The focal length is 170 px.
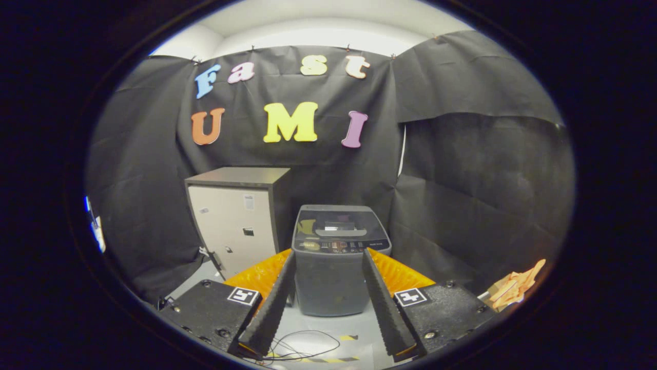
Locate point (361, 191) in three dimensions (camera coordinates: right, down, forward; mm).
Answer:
(159, 28, 921)

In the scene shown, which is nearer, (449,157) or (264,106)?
(449,157)

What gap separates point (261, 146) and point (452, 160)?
896 mm

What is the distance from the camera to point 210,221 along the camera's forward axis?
0.336m

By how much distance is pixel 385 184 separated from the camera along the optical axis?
918 millimetres

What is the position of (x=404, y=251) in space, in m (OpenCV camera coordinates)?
(0.391, 0.401, 0.790)

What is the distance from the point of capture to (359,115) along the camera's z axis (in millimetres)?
813

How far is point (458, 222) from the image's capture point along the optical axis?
48.4 centimetres

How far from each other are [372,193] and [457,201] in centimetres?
49.9

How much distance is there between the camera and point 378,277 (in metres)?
0.098

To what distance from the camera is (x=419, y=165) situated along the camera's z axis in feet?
2.372

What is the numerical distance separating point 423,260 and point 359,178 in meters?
0.607

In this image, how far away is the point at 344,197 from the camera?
0.917 meters

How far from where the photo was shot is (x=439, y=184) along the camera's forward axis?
1.965ft

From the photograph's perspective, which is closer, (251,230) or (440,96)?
(251,230)

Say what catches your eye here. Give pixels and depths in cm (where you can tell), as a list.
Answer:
- thin cable (308, 347)
- beige cabinet (236, 226): 34.9 cm
- crumpled orange cloth (516, 288)

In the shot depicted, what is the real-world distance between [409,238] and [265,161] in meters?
0.888

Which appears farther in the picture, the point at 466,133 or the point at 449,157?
the point at 449,157
